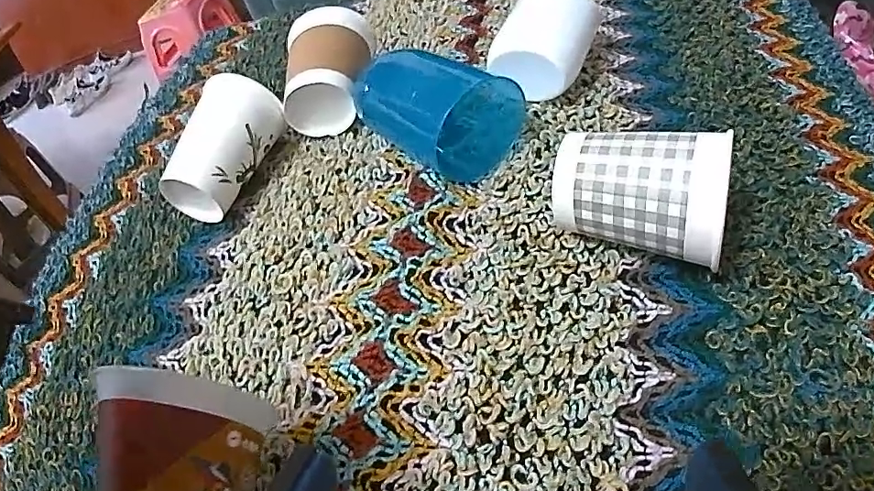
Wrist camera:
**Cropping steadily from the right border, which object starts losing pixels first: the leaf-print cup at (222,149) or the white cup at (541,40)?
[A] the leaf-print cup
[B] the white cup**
B

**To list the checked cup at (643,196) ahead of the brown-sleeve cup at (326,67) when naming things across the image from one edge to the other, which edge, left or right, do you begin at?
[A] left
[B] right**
B

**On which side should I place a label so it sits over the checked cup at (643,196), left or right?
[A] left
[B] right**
B

